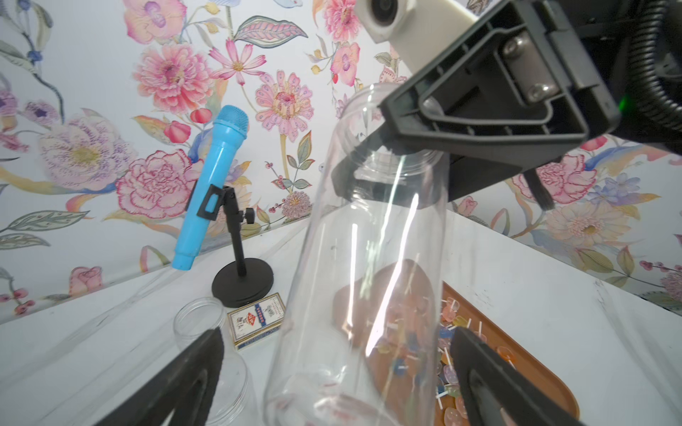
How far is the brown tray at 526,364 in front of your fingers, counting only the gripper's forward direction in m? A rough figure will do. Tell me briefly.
The brown tray: 0.15 metres.
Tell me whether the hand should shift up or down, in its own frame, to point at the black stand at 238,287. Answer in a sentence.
In the tool frame, the vertical direction toward the black stand at 238,287 is down.
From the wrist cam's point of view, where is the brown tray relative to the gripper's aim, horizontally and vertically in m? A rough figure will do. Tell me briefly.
Just 0.28 metres to the right and 0.26 metres down.
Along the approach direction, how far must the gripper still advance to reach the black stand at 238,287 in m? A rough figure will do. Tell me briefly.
Close to 0.27 metres.
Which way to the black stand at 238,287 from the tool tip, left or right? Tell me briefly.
Confirmed: left.
